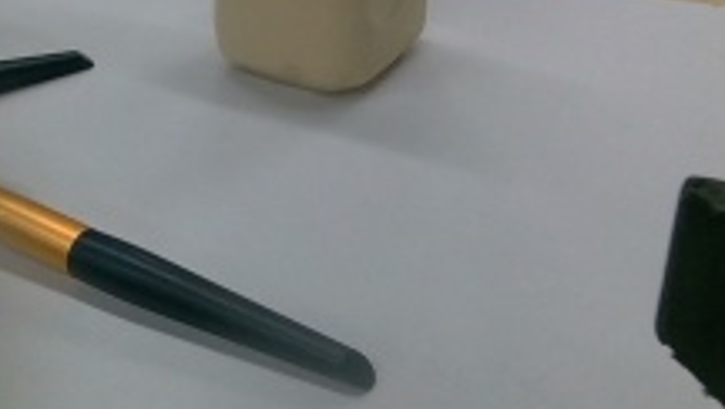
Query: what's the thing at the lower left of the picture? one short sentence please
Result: it's a slim tapered handle, dark with a shiny gold-orange section, maybe from a brush or pen.
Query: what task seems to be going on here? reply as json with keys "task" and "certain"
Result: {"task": "possibly handling or picking up small items on a white surface", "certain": false}
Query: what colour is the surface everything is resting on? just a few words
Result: white, looking light grey
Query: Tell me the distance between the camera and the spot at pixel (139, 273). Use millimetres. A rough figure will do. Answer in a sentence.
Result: Its depth is about 214 millimeters.
